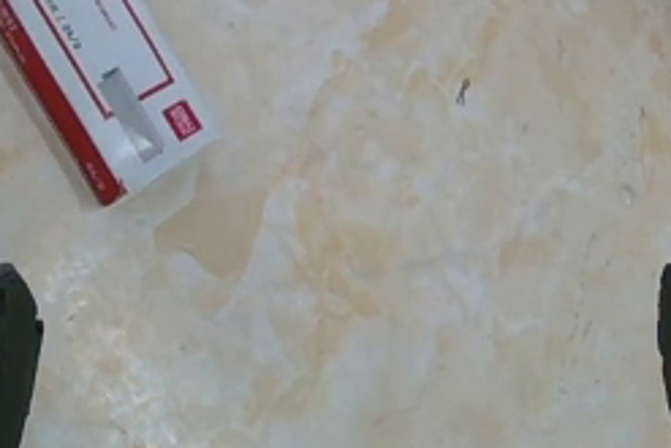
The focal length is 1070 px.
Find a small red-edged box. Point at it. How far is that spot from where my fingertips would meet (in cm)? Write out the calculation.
Where the fingertips would meet: pixel (349, 296), depth ≈ 14.9 cm
Small red-edged box: pixel (126, 109), depth ≈ 28.5 cm
Ahead = object depth − fingertip depth = 28.5 − 14.9 = 13.6 cm
Right of the fingertips ≈ -5.9 cm
Down from the fingertips ≈ -3.2 cm
Straight-line distance = √(ahead² + right² + down²) = √(13.6² + (-5.9)² + (-3.2)²) = 15.2 cm
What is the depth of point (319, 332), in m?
0.321
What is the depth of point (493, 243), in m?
0.380
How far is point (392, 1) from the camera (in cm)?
38.1
